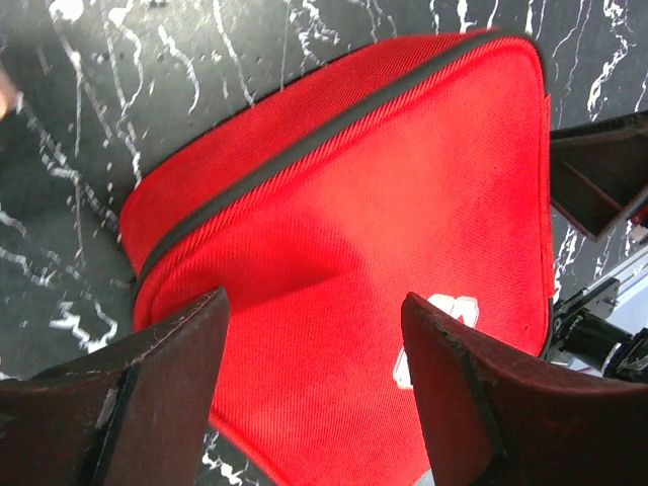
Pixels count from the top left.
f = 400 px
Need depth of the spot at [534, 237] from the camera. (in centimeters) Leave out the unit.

23.4

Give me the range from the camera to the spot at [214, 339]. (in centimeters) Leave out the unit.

13.0

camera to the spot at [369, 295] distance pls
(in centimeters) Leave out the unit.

17.8

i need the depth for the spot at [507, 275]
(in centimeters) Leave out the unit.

23.1

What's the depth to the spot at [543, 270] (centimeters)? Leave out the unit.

25.3

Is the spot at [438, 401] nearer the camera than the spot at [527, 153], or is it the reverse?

spot at [438, 401]

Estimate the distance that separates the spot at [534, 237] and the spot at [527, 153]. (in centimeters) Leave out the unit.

5.6

